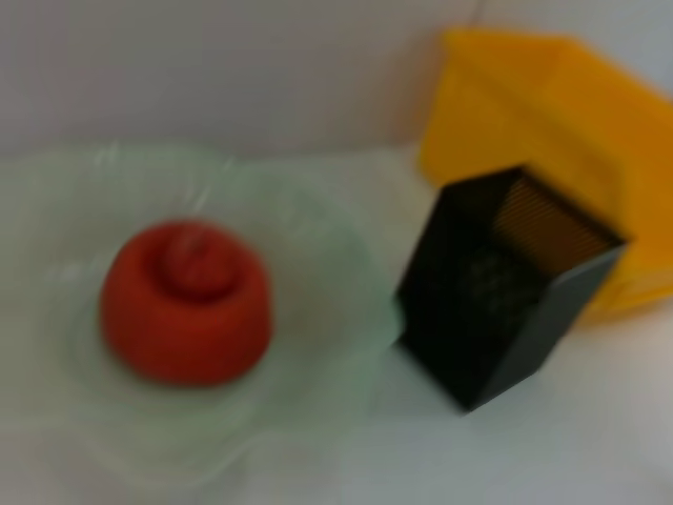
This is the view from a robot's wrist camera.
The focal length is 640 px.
Of the surface at (x=86, y=168) and the surface at (x=368, y=139), the one nearer the lens is the surface at (x=86, y=168).
The straight-line distance between the surface at (x=329, y=308) and the surface at (x=309, y=136) is 20.2 centimeters.
The estimated distance from the surface at (x=293, y=118) to the surface at (x=368, y=139) is 8.4 centimeters.
The camera sees the surface at (x=421, y=34) at a depth of 49.2 centimeters.
From the surface at (x=241, y=204) to the surface at (x=86, y=168) it is 8.7 centimeters.
The camera sees the surface at (x=293, y=118) at a depth of 48.1 centimeters.
